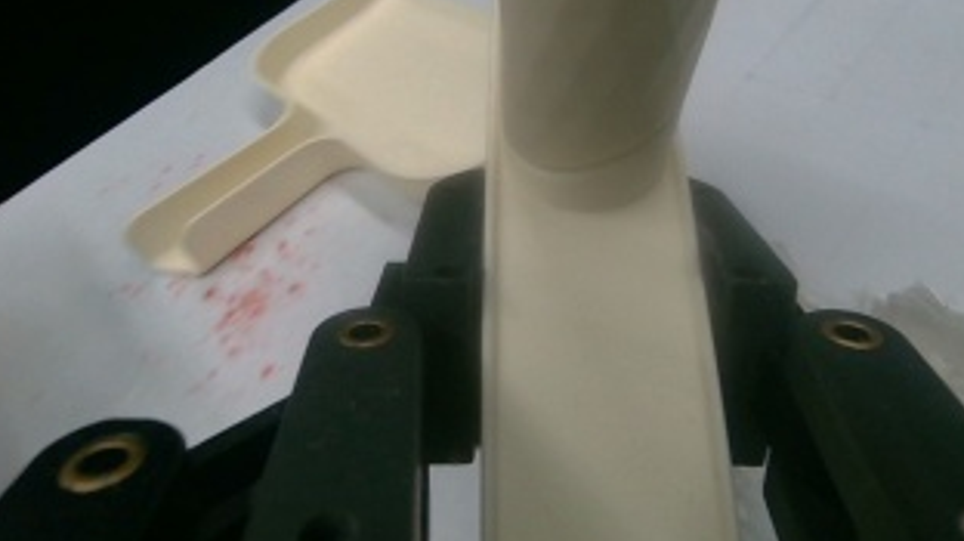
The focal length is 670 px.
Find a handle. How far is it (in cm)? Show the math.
Location: (196, 227)
Endpoints: (149, 258), (329, 137)
Span in the image = √((329 − 149)² + (258 − 137)²) = 217 px
Physical span ≈ 8.6 cm
Distance from the camera = focal length × physical span / span in the image = 670 × 8.6 / 217 = 26.6 cm
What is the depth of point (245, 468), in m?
0.067
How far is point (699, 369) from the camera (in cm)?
7.6
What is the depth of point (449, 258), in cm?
8.4
